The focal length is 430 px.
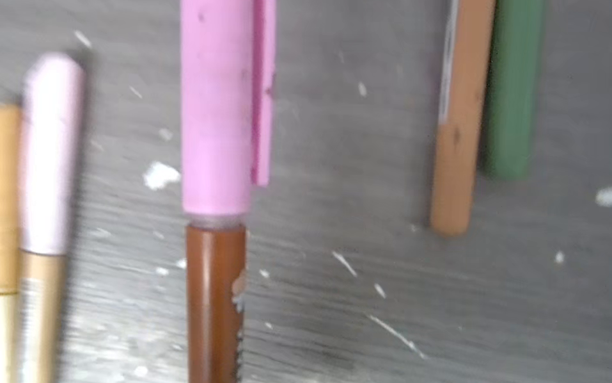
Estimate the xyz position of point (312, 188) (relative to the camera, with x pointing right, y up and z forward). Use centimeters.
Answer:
(0.1, 0.0, 14.0)

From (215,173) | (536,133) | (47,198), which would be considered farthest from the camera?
(536,133)

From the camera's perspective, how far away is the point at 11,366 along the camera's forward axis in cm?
12.5

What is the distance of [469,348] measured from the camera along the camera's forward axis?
5.70 inches

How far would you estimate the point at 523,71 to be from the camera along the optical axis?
0.438ft

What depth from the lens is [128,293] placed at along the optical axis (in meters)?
0.136

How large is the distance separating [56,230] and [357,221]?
0.313 feet

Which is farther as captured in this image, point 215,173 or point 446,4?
point 446,4

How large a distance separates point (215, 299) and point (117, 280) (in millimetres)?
76

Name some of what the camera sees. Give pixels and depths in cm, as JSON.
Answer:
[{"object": "pen", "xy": [215, 346], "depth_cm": 7.8}]

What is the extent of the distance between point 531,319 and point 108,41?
15.5 centimetres

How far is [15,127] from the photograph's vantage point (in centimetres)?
12.3

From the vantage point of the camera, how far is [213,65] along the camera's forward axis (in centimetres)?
7.3

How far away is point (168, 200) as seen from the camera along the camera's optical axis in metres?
0.136

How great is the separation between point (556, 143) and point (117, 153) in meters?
0.133

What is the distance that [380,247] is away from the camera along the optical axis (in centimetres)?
14.2

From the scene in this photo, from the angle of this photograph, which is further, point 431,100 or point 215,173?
point 431,100

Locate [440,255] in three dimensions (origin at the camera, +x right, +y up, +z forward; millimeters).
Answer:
(39, -19, 143)
